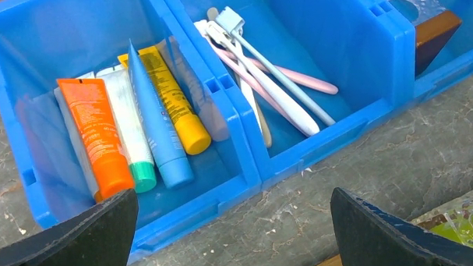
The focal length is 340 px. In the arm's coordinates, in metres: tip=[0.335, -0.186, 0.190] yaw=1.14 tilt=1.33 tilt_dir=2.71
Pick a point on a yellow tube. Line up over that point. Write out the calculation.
Yellow tube: at (192, 133)
Spot straight below the gripper: (240, 259)
Offset right in the image ~ -0.043 m
Offset up in the image ~ 0.112 m
Image right, in the arm's axes = (cos(yaw), sin(yaw)) = (cos(1.14), sin(1.14)) = (0.418, 0.909)
Image up, in the arm's axes = (-sin(yaw), cos(yaw)) = (-0.909, 0.418)
Move = offset right * image right + offset up * image up = -0.043 * (0.418, 0.909) + 0.112 * (-0.909, 0.418) = (-0.120, 0.008) m
Target = tip + move = (0.335, -0.186) + (-0.120, 0.008) = (0.215, -0.178) m
Length of the move = sqrt((-0.120)**2 + 0.008**2) = 0.120 m
Lined up to begin with (within 0.02 m)? 0.120 >= 0.02, so no
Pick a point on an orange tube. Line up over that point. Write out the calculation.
Orange tube: at (85, 91)
Spot straight below the gripper: (240, 259)
Offset right in the image ~ -0.152 m
Offset up in the image ~ 0.158 m
Image right, in the arm's axes = (cos(yaw), sin(yaw)) = (cos(1.14), sin(1.14)) = (0.418, 0.909)
Image up, in the arm's axes = (-sin(yaw), cos(yaw)) = (-0.909, 0.418)
Move = offset right * image right + offset up * image up = -0.152 * (0.418, 0.909) + 0.158 * (-0.909, 0.418) = (-0.207, -0.072) m
Target = tip + move = (0.335, -0.186) + (-0.207, -0.072) = (0.128, -0.258) m
Length of the move = sqrt((-0.207)**2 + (-0.072)**2) = 0.219 m
Lined up to begin with (within 0.02 m)? 0.219 >= 0.02, so no
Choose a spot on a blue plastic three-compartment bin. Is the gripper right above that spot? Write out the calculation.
Blue plastic three-compartment bin: at (326, 26)
Spot straight below the gripper: (240, 259)
Offset right in the image ~ 0.091 m
Offset up in the image ~ 0.214 m
Image right, in the arm's axes = (cos(yaw), sin(yaw)) = (cos(1.14), sin(1.14)) = (0.418, 0.909)
Image up, in the arm's axes = (-sin(yaw), cos(yaw)) = (-0.909, 0.418)
Move = offset right * image right + offset up * image up = 0.091 * (0.418, 0.909) + 0.214 * (-0.909, 0.418) = (-0.156, 0.172) m
Target = tip + move = (0.335, -0.186) + (-0.156, 0.172) = (0.179, -0.014) m
Length of the move = sqrt((-0.156)**2 + 0.172**2) = 0.232 m
Lined up (within 0.02 m)? 0.232 >= 0.02, so no
